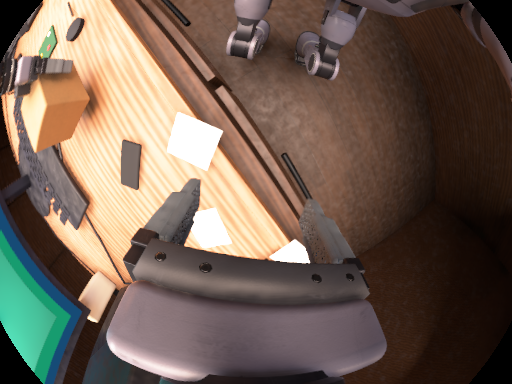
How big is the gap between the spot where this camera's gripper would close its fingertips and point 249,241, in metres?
0.312

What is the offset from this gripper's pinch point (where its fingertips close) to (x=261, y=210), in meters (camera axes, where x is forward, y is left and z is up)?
(0.234, -0.015, -0.032)

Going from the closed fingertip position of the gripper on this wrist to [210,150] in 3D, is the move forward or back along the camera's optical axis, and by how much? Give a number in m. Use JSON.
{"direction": "forward", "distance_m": 0.166}

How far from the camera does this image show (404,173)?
3.733ft

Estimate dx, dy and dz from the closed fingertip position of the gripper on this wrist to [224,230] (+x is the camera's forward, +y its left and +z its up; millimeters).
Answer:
(266, 76, -87)

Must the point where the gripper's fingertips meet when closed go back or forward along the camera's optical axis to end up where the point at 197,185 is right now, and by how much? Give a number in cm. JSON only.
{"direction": "back", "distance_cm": 2.1}

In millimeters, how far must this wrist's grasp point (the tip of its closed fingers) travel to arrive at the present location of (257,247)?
329

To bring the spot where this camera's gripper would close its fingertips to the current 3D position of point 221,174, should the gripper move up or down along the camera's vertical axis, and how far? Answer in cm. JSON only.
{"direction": "up", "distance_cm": 4.5}

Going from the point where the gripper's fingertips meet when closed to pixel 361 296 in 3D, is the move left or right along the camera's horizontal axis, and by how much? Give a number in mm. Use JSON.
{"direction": "right", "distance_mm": 47}

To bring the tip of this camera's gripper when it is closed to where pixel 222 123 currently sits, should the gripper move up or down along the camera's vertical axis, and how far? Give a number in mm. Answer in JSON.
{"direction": "up", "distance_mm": 164}

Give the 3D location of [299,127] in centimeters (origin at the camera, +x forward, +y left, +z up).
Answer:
(100.4, -27.2, 40.3)

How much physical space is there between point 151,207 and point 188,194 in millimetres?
357

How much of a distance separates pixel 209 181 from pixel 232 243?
0.601ft

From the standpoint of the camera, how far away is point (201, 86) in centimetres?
32.2

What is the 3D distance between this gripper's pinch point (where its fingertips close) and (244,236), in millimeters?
299

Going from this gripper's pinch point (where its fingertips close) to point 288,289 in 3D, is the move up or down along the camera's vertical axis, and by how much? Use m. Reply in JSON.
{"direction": "down", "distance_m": 0.025}

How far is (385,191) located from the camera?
3.992ft

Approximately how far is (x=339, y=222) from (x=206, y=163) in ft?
4.387

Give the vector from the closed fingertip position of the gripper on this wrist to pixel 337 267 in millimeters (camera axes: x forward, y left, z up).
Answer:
(-86, -40, -25)

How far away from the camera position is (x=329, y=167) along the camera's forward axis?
1.124m
